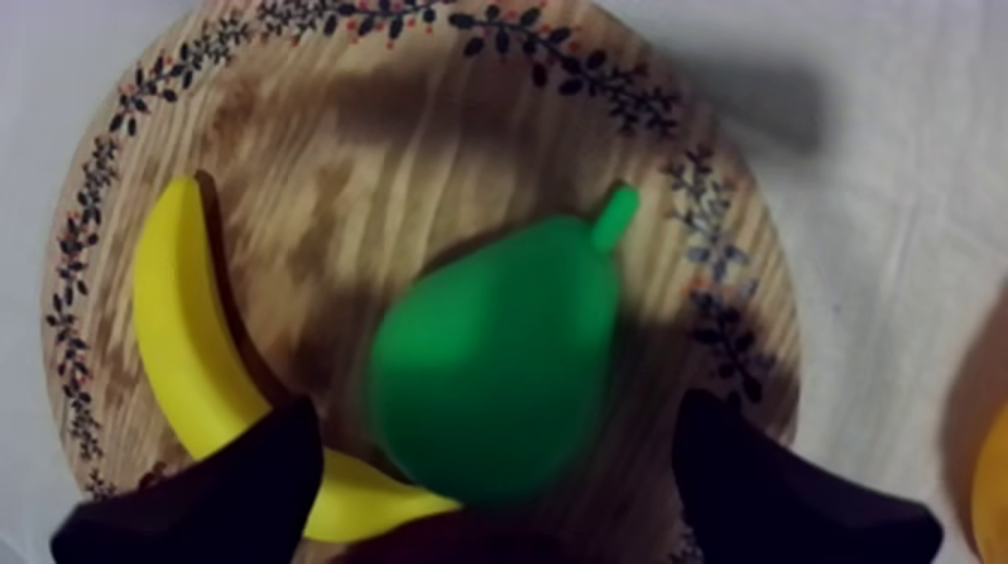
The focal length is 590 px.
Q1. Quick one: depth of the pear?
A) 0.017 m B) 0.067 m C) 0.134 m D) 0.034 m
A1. C)

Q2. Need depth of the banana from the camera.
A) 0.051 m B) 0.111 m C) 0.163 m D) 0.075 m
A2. C)

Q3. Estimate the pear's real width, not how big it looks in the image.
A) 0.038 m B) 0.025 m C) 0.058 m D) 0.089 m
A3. C)

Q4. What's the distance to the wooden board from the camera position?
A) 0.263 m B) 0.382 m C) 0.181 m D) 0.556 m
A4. C)

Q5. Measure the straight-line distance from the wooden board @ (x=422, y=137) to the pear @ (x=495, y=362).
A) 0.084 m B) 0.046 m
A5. A)

